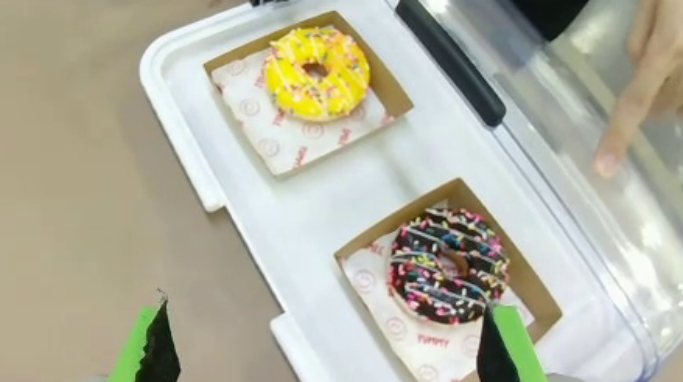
From where the picture was taken, the cardboard box located at <436, 353> is about 42 centimetres away.
The estimated width of the yellow sprinkled donut located at <316, 65> is 9 centimetres.
The cardboard tray located at <455, 193> and the yellow sprinkled donut located at <316, 65> are 17 centimetres apart.
